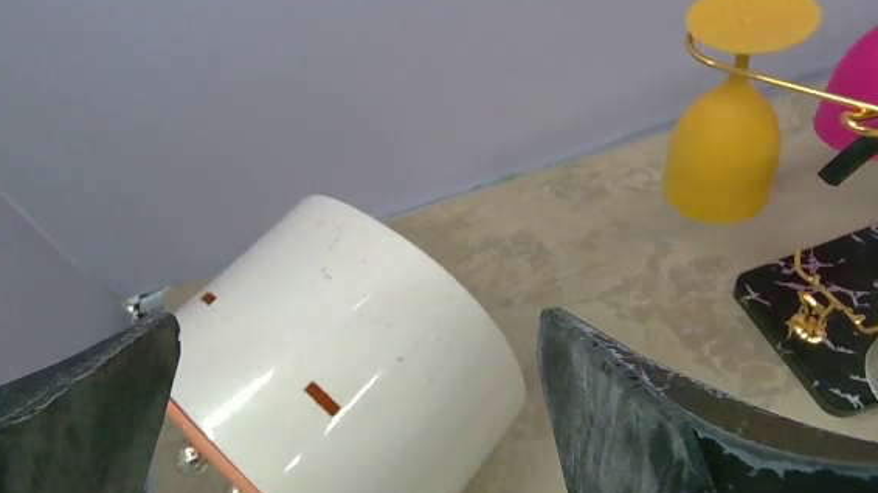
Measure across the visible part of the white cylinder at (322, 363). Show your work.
Real size ~ 22.1 cm
Endpoints: (222, 273), (462, 489)
Size in pixels = sqrt((462 - 222)**2 + (489 - 273)**2) = 323 px
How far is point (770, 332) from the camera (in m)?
0.524
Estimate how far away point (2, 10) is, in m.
0.479
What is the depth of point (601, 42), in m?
0.631
